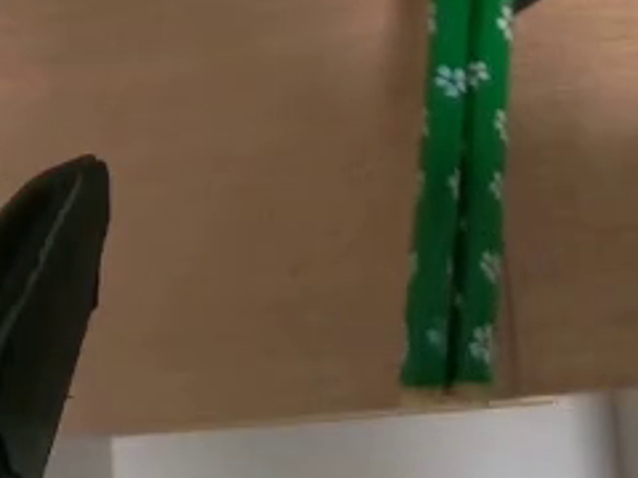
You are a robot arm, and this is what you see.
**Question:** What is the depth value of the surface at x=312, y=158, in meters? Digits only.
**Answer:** 0.144

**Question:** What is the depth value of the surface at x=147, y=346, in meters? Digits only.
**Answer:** 0.146

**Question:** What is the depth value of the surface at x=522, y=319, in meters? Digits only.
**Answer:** 0.140

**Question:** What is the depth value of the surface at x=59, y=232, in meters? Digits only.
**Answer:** 0.106

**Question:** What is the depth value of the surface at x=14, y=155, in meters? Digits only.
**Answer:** 0.150

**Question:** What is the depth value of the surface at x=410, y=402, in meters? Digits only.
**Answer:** 0.138

